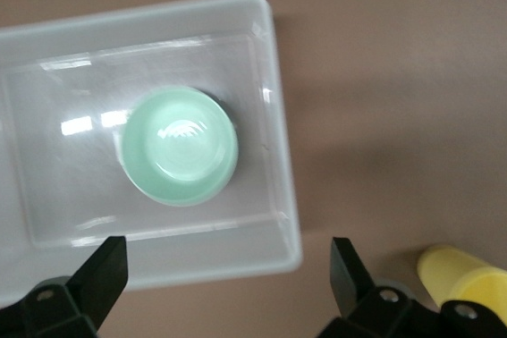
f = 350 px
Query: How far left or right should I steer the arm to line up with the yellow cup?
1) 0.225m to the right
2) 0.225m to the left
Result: 1)
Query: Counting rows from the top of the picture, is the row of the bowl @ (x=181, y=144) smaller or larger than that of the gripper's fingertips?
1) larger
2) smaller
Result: 2)
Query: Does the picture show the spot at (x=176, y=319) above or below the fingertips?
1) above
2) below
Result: 2)
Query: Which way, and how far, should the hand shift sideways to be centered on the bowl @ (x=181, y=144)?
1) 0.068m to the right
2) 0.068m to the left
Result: 2)
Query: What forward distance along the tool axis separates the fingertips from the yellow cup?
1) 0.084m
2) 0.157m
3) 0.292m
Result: 2)
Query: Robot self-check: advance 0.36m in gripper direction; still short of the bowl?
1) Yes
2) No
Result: 2)
